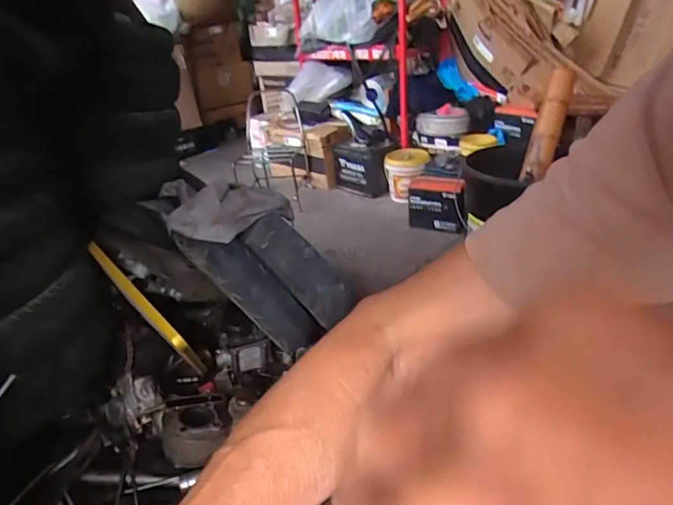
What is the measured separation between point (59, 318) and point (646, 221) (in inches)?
29.60

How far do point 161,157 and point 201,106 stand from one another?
73.51 inches

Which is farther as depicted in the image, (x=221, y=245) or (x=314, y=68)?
(x=314, y=68)

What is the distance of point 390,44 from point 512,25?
47.5cm

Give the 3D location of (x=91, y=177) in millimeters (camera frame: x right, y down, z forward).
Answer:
(-479, -146, 877)

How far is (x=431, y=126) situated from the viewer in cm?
171.6

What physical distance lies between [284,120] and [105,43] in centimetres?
129.7

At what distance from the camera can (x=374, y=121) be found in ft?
6.160

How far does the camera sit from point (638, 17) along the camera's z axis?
1362mm

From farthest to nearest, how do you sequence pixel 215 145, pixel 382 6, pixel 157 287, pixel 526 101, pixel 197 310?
pixel 215 145 → pixel 382 6 → pixel 526 101 → pixel 197 310 → pixel 157 287

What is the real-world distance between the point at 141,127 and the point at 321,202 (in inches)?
43.98

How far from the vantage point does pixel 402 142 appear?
177.5cm

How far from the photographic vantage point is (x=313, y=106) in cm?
203.0

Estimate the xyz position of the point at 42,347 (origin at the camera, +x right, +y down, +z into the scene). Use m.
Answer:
(-0.441, 0.142, 0.672)

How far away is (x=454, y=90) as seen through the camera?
174.9 centimetres

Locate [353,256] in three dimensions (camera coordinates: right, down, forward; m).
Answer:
(0.056, 0.014, 1.482)

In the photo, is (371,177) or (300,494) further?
(371,177)

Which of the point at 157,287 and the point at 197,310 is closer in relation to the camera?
the point at 157,287

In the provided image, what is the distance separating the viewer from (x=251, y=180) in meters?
2.020

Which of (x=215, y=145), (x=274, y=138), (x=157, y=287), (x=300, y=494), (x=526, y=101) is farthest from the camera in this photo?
(x=215, y=145)

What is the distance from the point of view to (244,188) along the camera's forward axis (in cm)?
92.4

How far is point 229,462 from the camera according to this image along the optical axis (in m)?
0.219

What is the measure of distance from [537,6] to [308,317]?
49.92 inches
